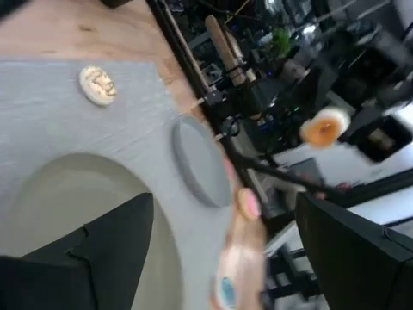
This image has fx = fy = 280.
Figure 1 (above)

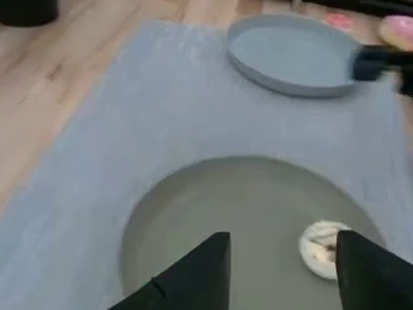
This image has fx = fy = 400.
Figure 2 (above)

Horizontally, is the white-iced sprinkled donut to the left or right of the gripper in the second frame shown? right
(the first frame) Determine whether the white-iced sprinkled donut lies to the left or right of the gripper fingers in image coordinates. left
